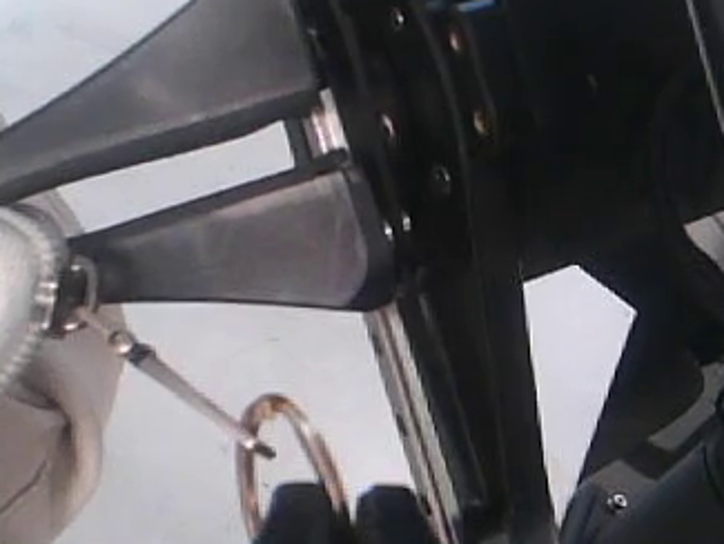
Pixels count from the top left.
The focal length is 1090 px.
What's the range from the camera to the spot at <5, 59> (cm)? 59.3 cm
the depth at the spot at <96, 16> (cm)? 66.9 cm
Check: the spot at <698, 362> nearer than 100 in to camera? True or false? true
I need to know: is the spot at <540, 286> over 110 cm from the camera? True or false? false
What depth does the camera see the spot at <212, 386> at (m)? 0.500 m
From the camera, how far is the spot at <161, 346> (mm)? 501 mm
